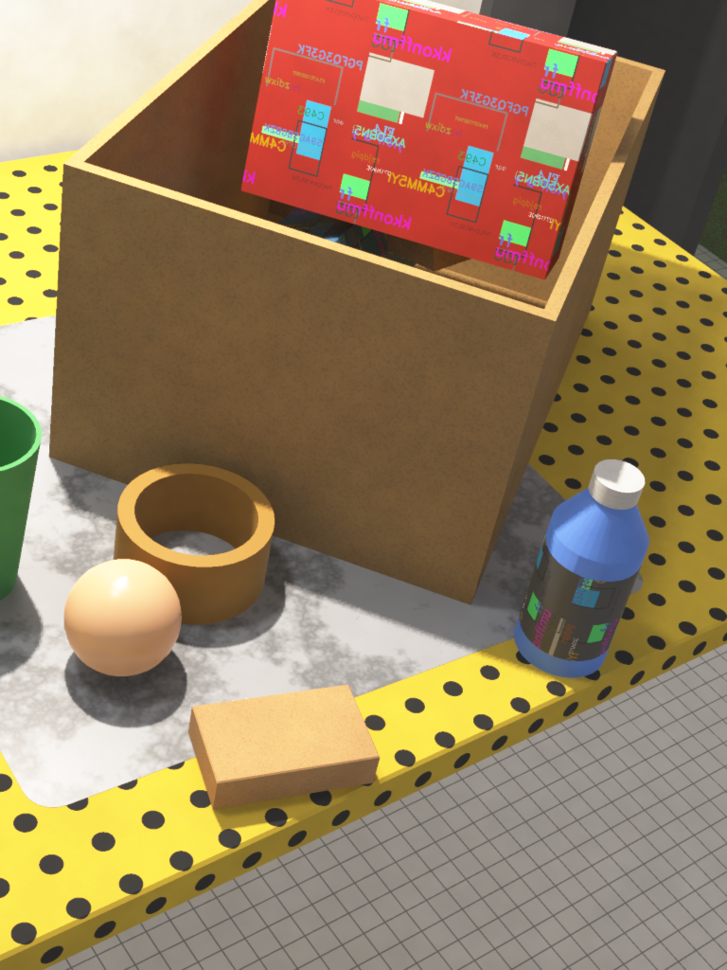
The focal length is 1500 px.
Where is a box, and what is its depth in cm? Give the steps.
Location: (282, 745)
Opposite edges: (197, 758), (367, 730)
Apparent size = √((367 − 197)² + (758 − 730)²) = 172 px
Actual size ≈ 9.5 cm
Depth = focal length × actual size ÷ apparent size = 1500 × 9.5 ÷ 172 = 82.8 cm
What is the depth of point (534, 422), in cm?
97.7
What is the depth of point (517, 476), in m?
0.996
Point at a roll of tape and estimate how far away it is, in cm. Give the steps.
Location: (203, 511)
Opposite edges: (115, 531), (268, 556)
Apparent size = √((268 − 115)² + (556 − 531)²) = 155 px
Actual size ≈ 9.4 cm
Depth = focal length × actual size ÷ apparent size = 1500 × 9.4 ÷ 155 = 91.0 cm
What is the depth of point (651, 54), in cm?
247.0
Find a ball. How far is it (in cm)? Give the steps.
Location: (122, 618)
Opposite edges: (80, 659), (163, 576)
Apparent size = √((163 − 80)² + (659 − 576)²) = 117 px
Actual size ≈ 6.5 cm
Depth = focal length × actual size ÷ apparent size = 1500 × 6.5 ÷ 117 = 83.3 cm
